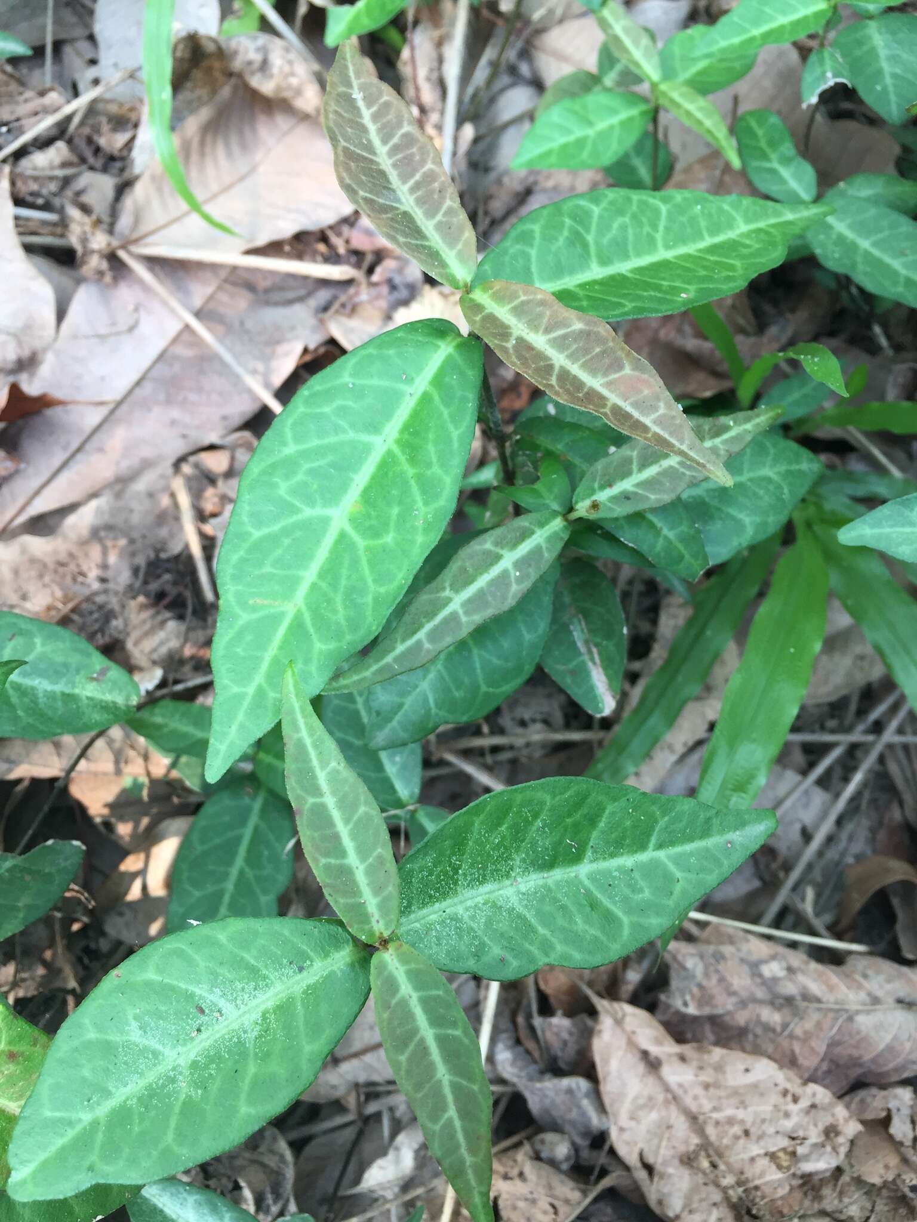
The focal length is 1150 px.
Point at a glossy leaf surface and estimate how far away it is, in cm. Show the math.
Location: (335, 518)
Endpoints: (207, 775), (442, 324)
Size in pixels = sqrt((442 - 207)^2 + (775 - 324)^2) = 509 px
Physical size ≈ 6.3 cm
Distance from the camera = focal length * physical size / size in pixels = 1150 * 6.3 / 509 = 14.2 cm
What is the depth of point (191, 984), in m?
0.128
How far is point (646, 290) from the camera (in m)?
0.153
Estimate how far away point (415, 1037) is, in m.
0.132
